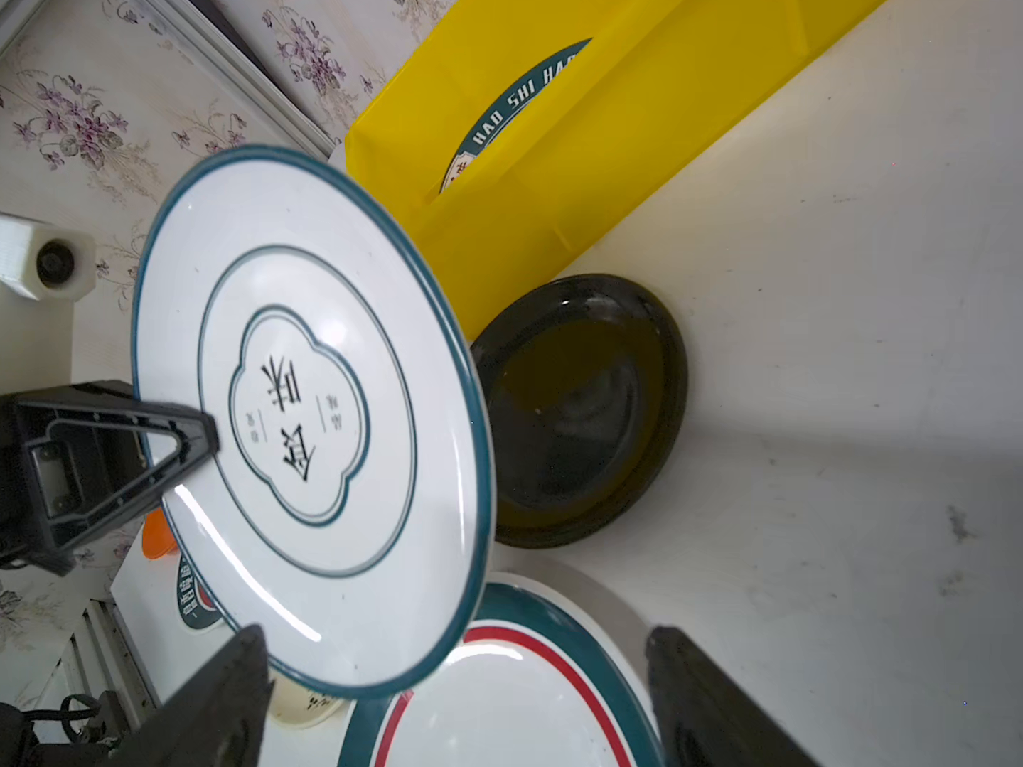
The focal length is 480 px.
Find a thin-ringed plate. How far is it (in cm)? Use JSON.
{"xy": [295, 330], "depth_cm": 16.3}
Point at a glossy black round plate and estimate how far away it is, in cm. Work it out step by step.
Location: (579, 356)
Edges: (568, 278), (602, 526)
Span in pixels = √((602 − 568)² + (526 − 278)²) = 250 px
True span ≈ 13.6 cm
Distance = focal length × true span / span in pixels = 480 × 13.6 / 250 = 26.1 cm
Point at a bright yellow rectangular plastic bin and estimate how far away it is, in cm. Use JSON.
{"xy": [702, 30], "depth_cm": 23.3}
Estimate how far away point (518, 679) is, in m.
0.222
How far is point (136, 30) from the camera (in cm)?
67.1
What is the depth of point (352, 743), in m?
0.250
